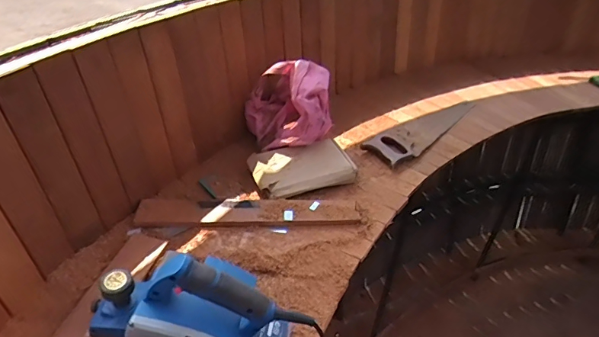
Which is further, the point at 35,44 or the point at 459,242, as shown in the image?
the point at 459,242

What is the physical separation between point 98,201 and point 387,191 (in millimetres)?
566

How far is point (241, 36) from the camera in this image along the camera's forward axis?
1002mm

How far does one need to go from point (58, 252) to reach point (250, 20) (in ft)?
2.061

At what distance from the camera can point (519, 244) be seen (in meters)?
2.095

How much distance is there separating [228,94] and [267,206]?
30.5 centimetres

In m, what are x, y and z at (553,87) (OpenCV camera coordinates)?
(0.957, -0.305, 1.641)

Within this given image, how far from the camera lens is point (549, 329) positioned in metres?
1.730

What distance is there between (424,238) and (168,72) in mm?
1367

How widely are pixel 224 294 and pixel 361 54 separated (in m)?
1.030

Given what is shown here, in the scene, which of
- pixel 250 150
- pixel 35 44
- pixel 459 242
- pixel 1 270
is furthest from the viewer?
pixel 459 242

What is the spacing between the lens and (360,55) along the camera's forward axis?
4.524ft

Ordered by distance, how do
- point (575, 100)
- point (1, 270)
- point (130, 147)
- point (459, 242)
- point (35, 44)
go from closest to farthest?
1. point (1, 270)
2. point (35, 44)
3. point (130, 147)
4. point (575, 100)
5. point (459, 242)

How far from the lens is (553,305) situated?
1836 mm

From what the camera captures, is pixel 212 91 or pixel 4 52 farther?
pixel 212 91

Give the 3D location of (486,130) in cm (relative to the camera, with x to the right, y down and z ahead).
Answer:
(52.8, -10.6, 123.1)

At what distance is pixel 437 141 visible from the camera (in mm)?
1110

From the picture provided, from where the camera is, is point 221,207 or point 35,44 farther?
point 221,207

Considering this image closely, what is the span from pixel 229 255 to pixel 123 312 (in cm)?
20.5

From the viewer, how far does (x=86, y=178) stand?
0.736 meters

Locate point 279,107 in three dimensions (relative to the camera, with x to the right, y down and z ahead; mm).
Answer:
(-48, -146, 1040)

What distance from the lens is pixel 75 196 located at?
0.722m

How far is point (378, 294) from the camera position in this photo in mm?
1772
